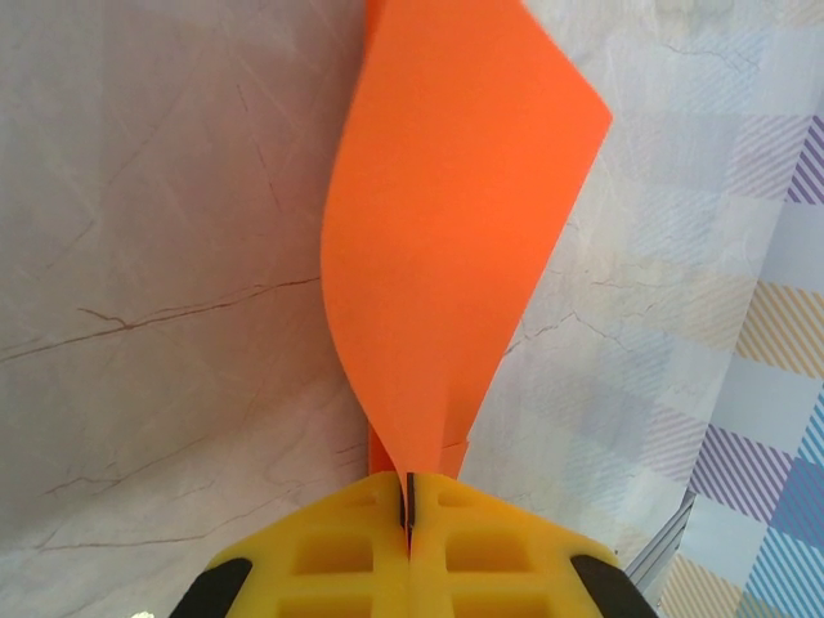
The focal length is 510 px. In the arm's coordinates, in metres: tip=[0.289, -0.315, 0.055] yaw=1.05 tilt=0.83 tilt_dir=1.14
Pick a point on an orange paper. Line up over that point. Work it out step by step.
Orange paper: at (451, 193)
Going straight down, the gripper lands at: (291, 425)
Offset right in the image ≈ 0.051 m
Offset up in the image ≈ 0.046 m
Image right, in the arm's axes = (cos(yaw), sin(yaw)) = (cos(1.05), sin(1.05)) = (0.498, 0.867)
Image up, in the arm's axes = (-sin(yaw), cos(yaw)) = (-0.867, 0.498)
Move = offset right · image right + offset up · image up = 0.051 · (0.498, 0.867) + 0.046 · (-0.867, 0.498) = (-0.014, 0.067) m
Target = tip + move = (0.289, -0.315) + (-0.014, 0.067) = (0.275, -0.248) m
Length of the move = √((-0.014)² + 0.067²) = 0.068 m
Lined up before the move (within 0.02 m)? 0.068 ≥ 0.02, so no
